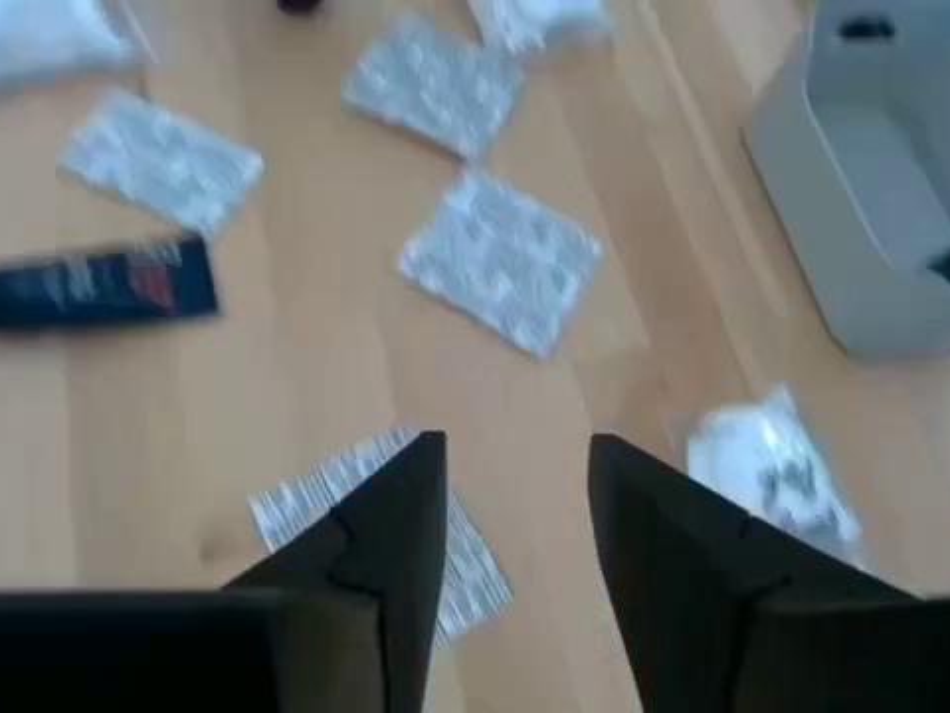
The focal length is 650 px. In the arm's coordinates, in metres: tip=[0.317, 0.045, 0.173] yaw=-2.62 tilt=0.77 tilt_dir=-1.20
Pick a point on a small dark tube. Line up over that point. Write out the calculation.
Small dark tube: pixel (135, 286)
Spot straight below the gripper: (422, 562)
Gap right in the image: about -0.137 m
Gap up in the image: about 0.118 m
Image right, in the arm's axes = (cos(yaw), sin(yaw)) = (cos(-2.62), sin(-2.62)) = (-0.867, -0.498)
Image up, in the arm's axes = (-sin(yaw), cos(yaw)) = (0.498, -0.867)
Move = gap right * image right + gap up * image up = -0.137 * (-0.867, -0.498) + 0.118 * (0.498, -0.867) = (0.178, -0.034) m
Target = tip + move = (0.317, 0.045) + (0.178, -0.034) = (0.495, 0.011) m
Length of the move = sqrt(0.178^2 + (-0.034)^2) = 0.181 m
Lined up already (within 0.02 m)? 0.181 >= 0.02, so no
